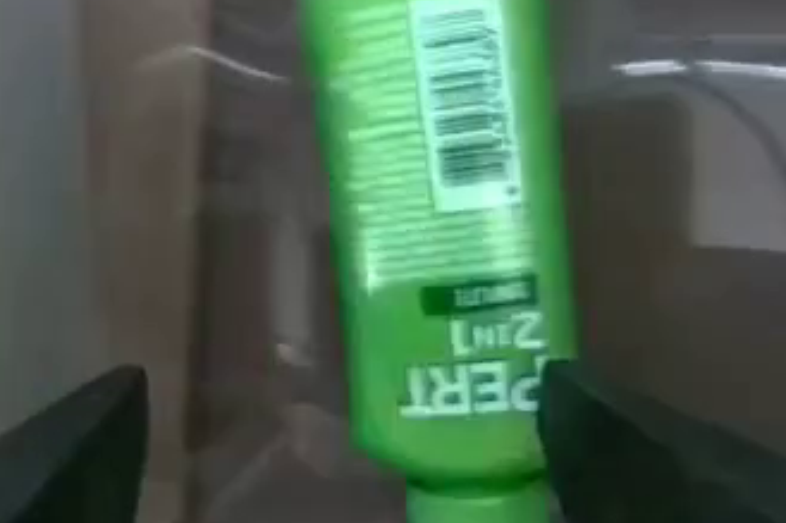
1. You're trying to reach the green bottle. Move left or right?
Right
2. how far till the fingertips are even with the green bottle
1.6 cm
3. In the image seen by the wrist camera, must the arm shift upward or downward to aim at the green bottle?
Up
